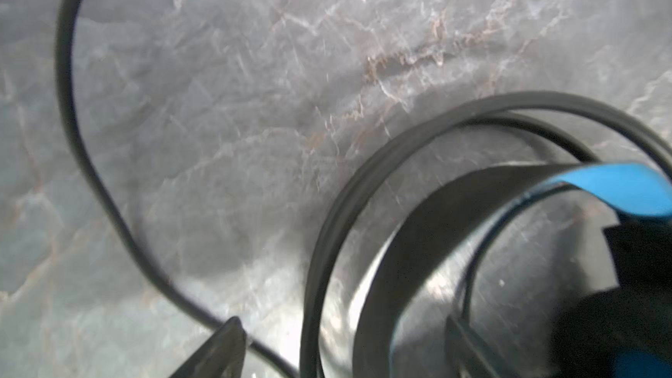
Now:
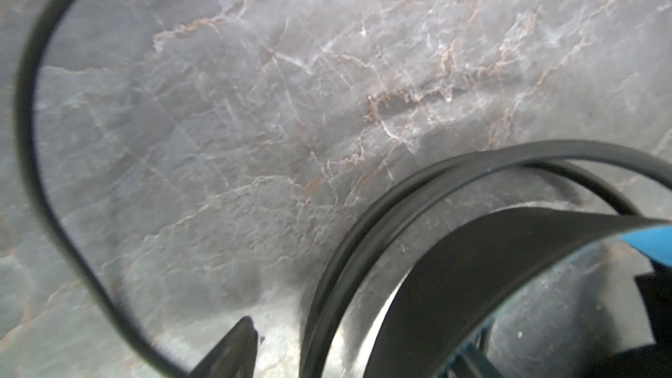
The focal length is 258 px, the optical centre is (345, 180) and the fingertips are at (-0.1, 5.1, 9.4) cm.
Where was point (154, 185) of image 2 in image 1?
[173, 133]
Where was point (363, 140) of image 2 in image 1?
[363, 98]
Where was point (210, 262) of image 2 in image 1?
[223, 207]
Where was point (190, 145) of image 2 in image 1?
[205, 97]
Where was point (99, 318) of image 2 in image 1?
[122, 255]
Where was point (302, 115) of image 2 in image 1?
[308, 72]
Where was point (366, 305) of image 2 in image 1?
[363, 250]
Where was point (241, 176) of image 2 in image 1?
[252, 127]
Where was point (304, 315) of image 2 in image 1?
[307, 259]
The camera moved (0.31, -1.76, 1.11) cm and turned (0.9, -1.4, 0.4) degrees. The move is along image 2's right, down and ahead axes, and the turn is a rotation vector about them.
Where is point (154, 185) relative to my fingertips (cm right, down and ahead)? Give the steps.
In image 1: (173, 133)
Lens distortion: small
Corrected for the turn = (173, 133) rotated by (-0.9, 1.4, -0.4) degrees = (182, 139)
Disparity in y = 139 - 185 = -46 px
Pixels from centre = 139 - 180 = -41 px
Depth = (focal length * move down - pixels from centre * move ahead) / disparity = (258 * (-1.76) - (-41) * 1.11) / (-46) = (-454.08 - (-45.51)) / (-46) = -408.57 / (-46) = 8.9 cm
Right of the camera = (x - centre x) * depth / focal length = (154 - 345) * 8.9 / 258 = -6.6 cm
Down from the camera = (y - centre y) * depth / focal length = (185 - 180) * 8.9 / 258 = 0.2 cm
From the fingertips = (right, down, depth) - fingertips = (-6.6, 0.2, 8.9) - (-0.1, 5.1, 9.4) = (-6.5, -4.9, -0.5) cm
Between the fingers? no
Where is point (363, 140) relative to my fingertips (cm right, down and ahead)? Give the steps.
In image 1: (363, 98)
Lens distortion: small
Corrected for the turn = (363, 98) rotated by (-0.9, 1.4, -0.4) degrees = (369, 102)
Disparity in y = 102 - 140 = -38 px
Pixels from centre = 102 - 180 = -78 px
Depth = (focal length * move down - pixels from centre * move ahead) / disparity = (258 * (-1.76) - (-78) * 1.11) / (-38) = (-454.08 - (-86.58)) / (-38) = -367.5 / (-38) = 9.7 cm
Right of the camera = (x - centre x) * depth / focal length = (363 - 345) * 9.7 / 258 = 0.7 cm
Down from the camera = (y - centre y) * depth / focal length = (140 - 180) * 9.7 / 258 = -1.5 cm
From the fingertips = (right, down, depth) - fingertips = (0.7, -1.5, 9.7) - (-0.1, 5.1, 9.4) = (0.8, -6.6, 0.3) cm
Between the fingers? no
